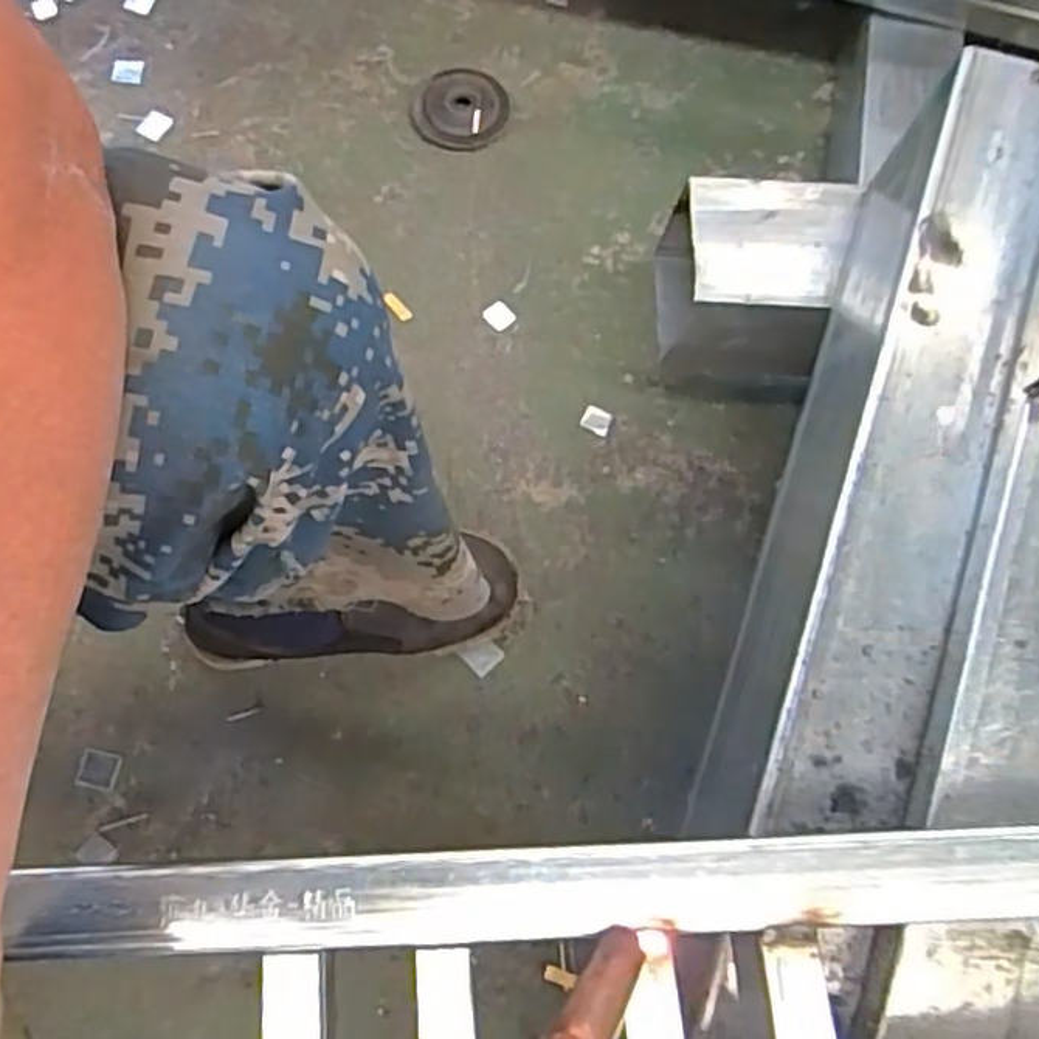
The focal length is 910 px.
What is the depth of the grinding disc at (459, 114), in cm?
86.1
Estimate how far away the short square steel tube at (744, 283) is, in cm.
64.3
